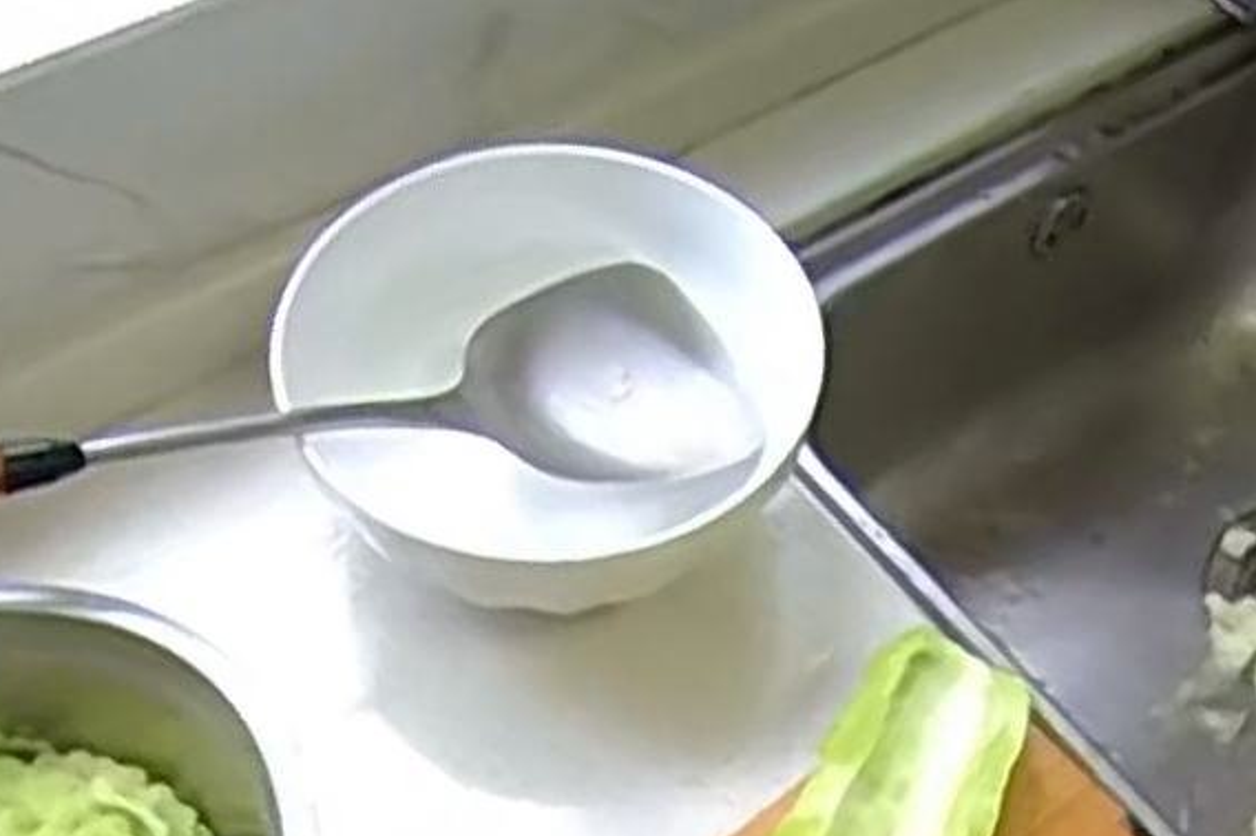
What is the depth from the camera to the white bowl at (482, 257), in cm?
57.2
